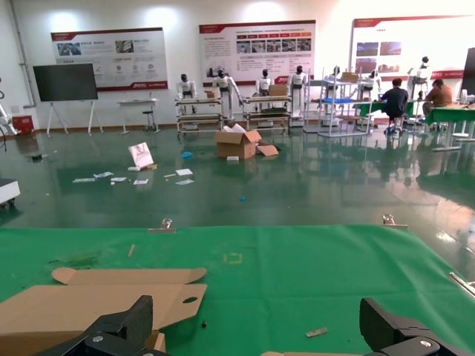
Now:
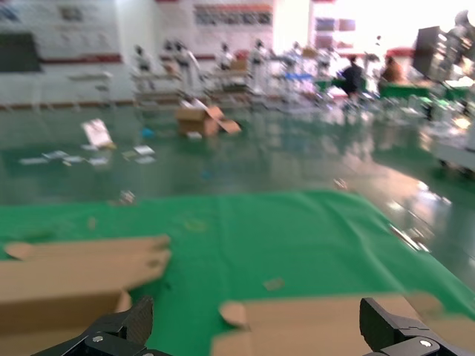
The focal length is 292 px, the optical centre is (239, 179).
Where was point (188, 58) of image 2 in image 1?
[229, 84]
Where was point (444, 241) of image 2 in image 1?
out of view
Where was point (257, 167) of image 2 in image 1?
[295, 192]
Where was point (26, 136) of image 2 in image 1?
[79, 157]
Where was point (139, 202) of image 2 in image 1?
[177, 230]
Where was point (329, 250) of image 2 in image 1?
[377, 296]
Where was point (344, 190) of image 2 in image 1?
[392, 226]
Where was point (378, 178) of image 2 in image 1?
[425, 206]
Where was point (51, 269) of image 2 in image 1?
[91, 298]
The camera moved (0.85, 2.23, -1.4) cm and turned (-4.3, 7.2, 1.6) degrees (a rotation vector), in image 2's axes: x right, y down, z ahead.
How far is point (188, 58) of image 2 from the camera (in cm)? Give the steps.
In image 1: (229, 84)
Lens distortion: small
Corrected for the turn = (229, 84) rotated by (4.3, -7.2, -1.6) degrees = (188, 59)
Shift in y = 59 - 58 = 1 px, too small to triangulate
Depth by eye ~ 677.7 cm
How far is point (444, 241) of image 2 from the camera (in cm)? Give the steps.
In image 1: out of view, so can't triangulate
Depth by eye ~ 210.1 cm
